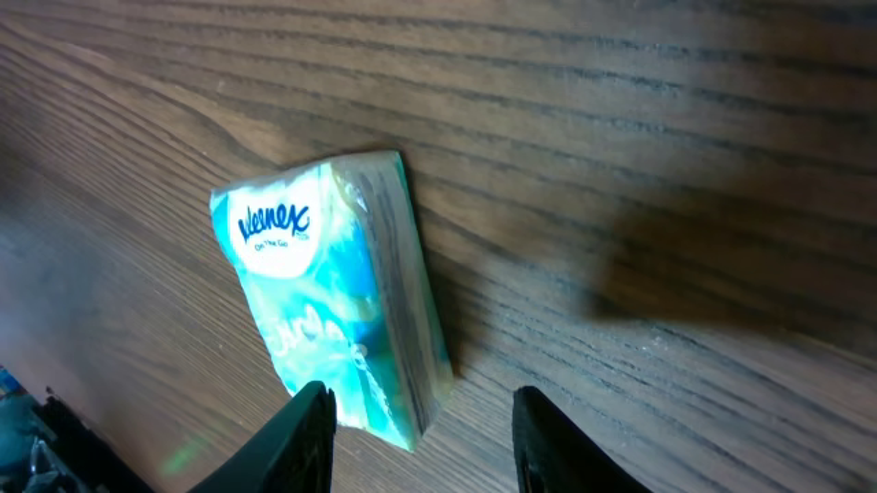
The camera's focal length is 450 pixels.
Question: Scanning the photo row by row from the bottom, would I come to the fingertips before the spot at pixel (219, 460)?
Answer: No

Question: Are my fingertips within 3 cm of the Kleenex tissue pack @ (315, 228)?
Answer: No

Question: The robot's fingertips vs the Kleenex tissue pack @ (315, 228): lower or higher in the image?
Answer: Lower

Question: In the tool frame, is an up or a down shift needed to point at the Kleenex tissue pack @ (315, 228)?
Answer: Up

